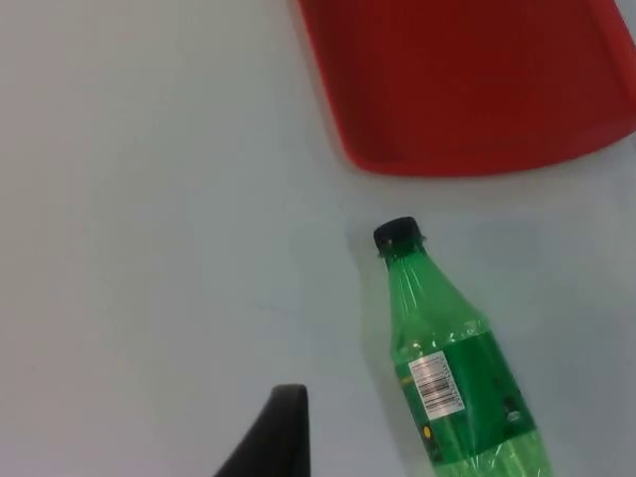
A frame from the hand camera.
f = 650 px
Q1. Quick check: how far is the spot at (488, 383) from the spot at (407, 24), in centimeters? Just the number.
A1. 28.2

Q2. Estimate, in the real 3D scene, the distance from the spot at (20, 4) to the spot at (583, 249). (Unit: centimeters) Just the number.
A2. 42.5

Q3. How far does the camera sit from the spot at (270, 259), in centimeters? Just the number.
A3. 42.3

Q4. Is the camera more than 82 centimetres away from the spot at (488, 383)?
A4. no

Q5. Give me the range from the camera to the spot at (350, 63). (Unit: centimeters) Just the number.
A5. 47.9

